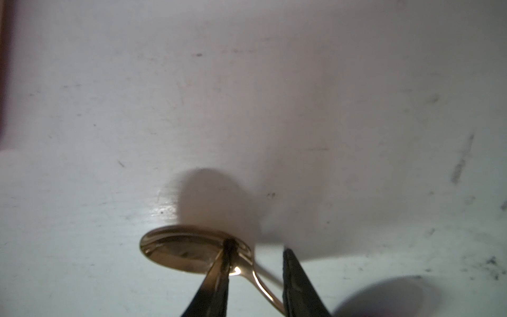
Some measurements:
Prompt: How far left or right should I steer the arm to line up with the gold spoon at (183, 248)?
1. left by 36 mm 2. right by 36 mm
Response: 1

